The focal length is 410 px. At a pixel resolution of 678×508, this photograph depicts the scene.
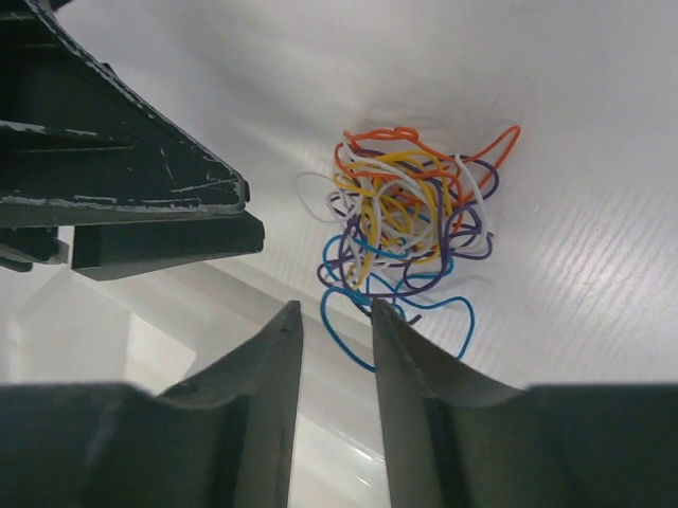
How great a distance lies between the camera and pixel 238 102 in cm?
22.7

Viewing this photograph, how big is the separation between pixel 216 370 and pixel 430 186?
0.13 m

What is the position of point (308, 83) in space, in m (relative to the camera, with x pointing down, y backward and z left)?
(-0.089, -0.208, 0.016)

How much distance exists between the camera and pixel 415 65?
186mm

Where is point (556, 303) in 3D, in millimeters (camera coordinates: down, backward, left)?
(20, -187, -99)

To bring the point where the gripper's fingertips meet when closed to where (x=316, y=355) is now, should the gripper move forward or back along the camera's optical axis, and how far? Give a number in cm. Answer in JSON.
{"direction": "forward", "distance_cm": 7.4}

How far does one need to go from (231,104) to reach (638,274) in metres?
0.22

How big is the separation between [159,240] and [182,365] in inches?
6.58

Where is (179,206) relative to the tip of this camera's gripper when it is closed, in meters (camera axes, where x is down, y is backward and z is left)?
(-0.033, 0.029, 0.045)

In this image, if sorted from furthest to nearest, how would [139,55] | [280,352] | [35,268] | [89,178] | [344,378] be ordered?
[35,268], [139,55], [344,378], [89,178], [280,352]

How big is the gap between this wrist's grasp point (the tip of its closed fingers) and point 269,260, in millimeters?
106

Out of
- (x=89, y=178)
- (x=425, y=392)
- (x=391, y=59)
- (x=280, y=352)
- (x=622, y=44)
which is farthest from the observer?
(x=391, y=59)

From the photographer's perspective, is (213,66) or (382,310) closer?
(382,310)

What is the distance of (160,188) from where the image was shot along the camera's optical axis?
119mm

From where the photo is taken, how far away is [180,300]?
0.24 m

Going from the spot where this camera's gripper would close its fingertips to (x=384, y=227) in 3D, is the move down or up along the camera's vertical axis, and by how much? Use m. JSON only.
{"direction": "up", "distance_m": 0.033}

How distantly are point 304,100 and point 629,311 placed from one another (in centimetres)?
18.1

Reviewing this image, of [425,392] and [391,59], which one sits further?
[391,59]

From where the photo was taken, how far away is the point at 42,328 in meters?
0.24

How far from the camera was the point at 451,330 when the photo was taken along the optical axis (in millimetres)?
211

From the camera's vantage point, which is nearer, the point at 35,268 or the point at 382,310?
the point at 382,310

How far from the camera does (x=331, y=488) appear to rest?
0.886 ft

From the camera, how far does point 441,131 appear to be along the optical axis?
0.620ft

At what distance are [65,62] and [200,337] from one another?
14.3 centimetres

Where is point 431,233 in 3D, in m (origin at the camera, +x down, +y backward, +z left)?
(-0.012, -0.190, -0.042)

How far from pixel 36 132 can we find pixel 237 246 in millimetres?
72

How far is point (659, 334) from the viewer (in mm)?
174
